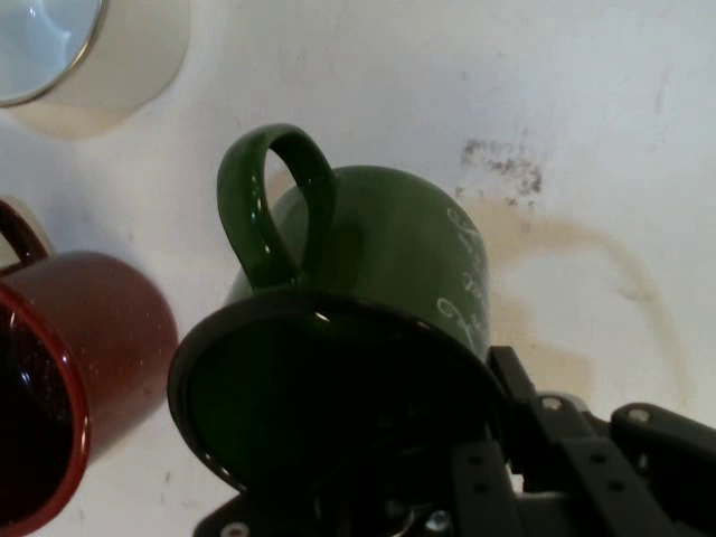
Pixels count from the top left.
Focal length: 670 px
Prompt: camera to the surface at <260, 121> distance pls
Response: Somewhere near 29.5 cm.

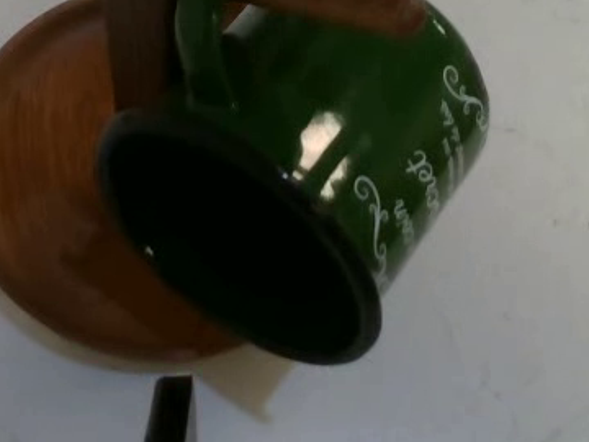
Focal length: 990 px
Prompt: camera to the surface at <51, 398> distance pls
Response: Somewhere near 33.9 cm.

